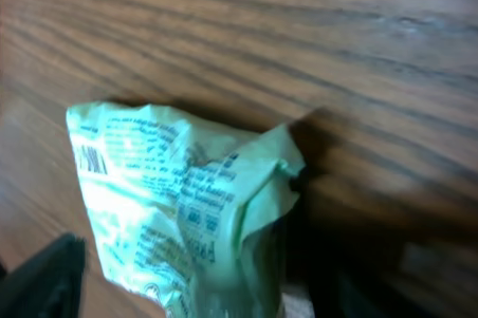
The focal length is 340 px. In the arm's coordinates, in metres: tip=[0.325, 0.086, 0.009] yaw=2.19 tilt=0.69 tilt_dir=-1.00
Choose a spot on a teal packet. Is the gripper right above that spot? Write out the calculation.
Teal packet: pixel (215, 202)
Going straight down, the gripper lands at: (247, 214)
Gap right in the picture: about 0.013 m (as if seen from straight overhead; perspective puts the point's pixel left of the landing spot)
Gap up in the picture: about 0.028 m
Picture right, in the arm's axes = (cos(yaw), sin(yaw)) = (cos(2.19), sin(2.19)) = (-0.580, 0.814)
Picture up, in the arm's axes = (-sin(yaw), cos(yaw)) = (-0.814, -0.580)
Move = gap right * picture right + gap up * picture up = 0.013 * (-0.580, 0.814) + 0.028 * (-0.814, -0.580) = (-0.030, -0.006) m
Target = tip + move = (0.325, 0.086) + (-0.030, -0.006) = (0.295, 0.080) m
Length of the move = sqrt((-0.030)^2 + (-0.006)^2) = 0.031 m
Lined up (within 0.02 m)? 0.031 >= 0.02, so no
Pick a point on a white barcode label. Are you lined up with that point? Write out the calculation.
White barcode label: pixel (91, 164)
Going straight down, the gripper lands at: (247, 214)
Gap right in the picture: about -0.054 m
Gap up in the picture: about 0.008 m
Picture right, in the arm's axes = (cos(yaw), sin(yaw)) = (cos(2.19), sin(2.19)) = (-0.580, 0.814)
Picture up, in the arm's axes = (-sin(yaw), cos(yaw)) = (-0.814, -0.580)
Move = gap right * picture right + gap up * picture up = -0.054 * (-0.580, 0.814) + 0.008 * (-0.814, -0.580) = (0.025, -0.049) m
Target = tip + move = (0.325, 0.086) + (0.025, -0.049) = (0.350, 0.037) m
Length of the move = sqrt(0.025^2 + (-0.049)^2) = 0.055 m
Lined up (within 0.02 m)? 0.055 >= 0.02, so no
